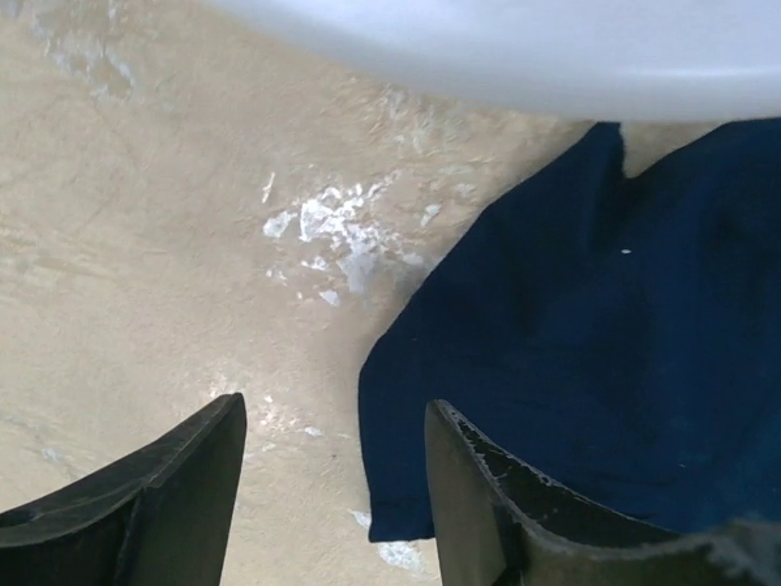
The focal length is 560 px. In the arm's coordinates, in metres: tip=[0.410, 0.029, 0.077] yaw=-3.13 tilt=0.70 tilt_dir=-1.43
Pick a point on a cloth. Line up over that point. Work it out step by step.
Cloth: pixel (652, 323)
Where the gripper would land: (360, 358)
Gap right in the image ≈ 0.097 m
Gap up in the image ≈ 0.018 m
Image right, in the arm's axes = (cos(yaw), sin(yaw)) = (cos(-3.13), sin(-3.13)) = (-1.000, -0.012)
Image up, in the arm's axes = (-sin(yaw), cos(yaw)) = (0.012, -1.000)
Move = gap right · image right + gap up · image up = 0.097 · (-1.000, -0.012) + 0.018 · (0.012, -1.000) = (-0.097, -0.019) m
New position = tip + move = (0.410, 0.029) + (-0.097, -0.019) = (0.313, 0.010) m
Distance to move = √((-0.097)² + (-0.019)²) = 0.099 m
Lined up already (within 0.02 m)? 0.099 ≥ 0.02, so no
